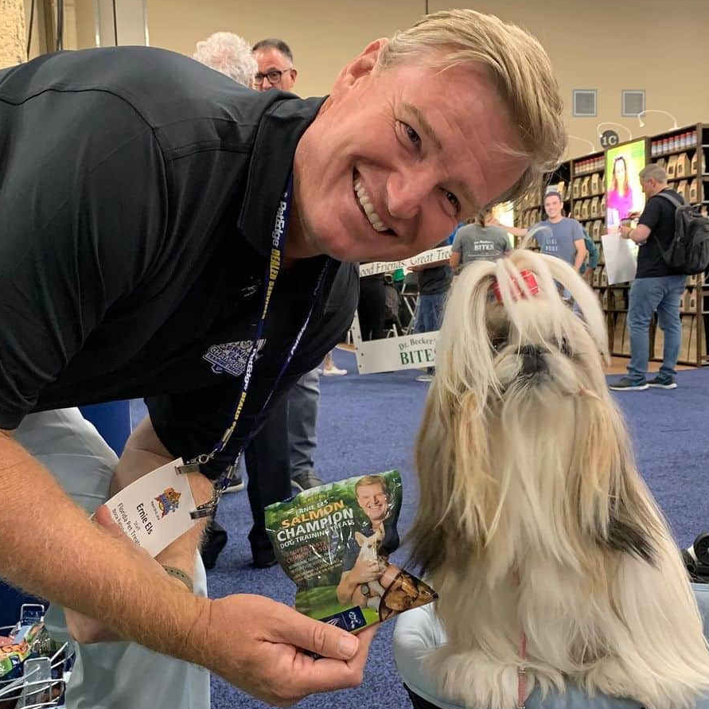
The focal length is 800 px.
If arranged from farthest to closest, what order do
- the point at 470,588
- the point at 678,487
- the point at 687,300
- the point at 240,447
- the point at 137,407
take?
1. the point at 687,300
2. the point at 137,407
3. the point at 678,487
4. the point at 240,447
5. the point at 470,588

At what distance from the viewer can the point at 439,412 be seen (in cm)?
115

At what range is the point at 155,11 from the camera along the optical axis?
9.67 meters

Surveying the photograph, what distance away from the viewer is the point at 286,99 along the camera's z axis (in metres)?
1.10

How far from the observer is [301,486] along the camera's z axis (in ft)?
10.00

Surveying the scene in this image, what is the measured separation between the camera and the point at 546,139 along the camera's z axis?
0.99 meters

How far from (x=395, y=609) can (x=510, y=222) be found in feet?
23.7

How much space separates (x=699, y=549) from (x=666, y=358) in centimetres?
498

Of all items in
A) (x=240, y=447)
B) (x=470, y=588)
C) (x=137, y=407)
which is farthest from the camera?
(x=137, y=407)

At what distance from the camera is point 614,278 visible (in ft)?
23.0

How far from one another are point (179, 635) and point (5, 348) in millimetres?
355

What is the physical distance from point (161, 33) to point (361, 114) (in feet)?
31.7

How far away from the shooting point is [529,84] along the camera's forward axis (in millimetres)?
945

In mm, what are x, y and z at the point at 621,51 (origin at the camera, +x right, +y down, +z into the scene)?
(3698, -4192, 10973)

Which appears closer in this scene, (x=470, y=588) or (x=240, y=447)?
(x=470, y=588)

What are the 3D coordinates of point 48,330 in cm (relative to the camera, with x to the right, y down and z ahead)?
(-32, -3, 85)

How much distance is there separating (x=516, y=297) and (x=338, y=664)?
552mm

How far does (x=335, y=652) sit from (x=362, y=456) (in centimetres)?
316

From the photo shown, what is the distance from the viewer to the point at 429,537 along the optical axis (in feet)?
3.82

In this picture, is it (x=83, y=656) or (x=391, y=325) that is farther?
(x=391, y=325)

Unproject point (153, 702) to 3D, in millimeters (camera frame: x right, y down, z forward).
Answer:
(-319, 551, 1275)

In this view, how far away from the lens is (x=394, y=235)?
1.03m

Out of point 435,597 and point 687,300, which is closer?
point 435,597
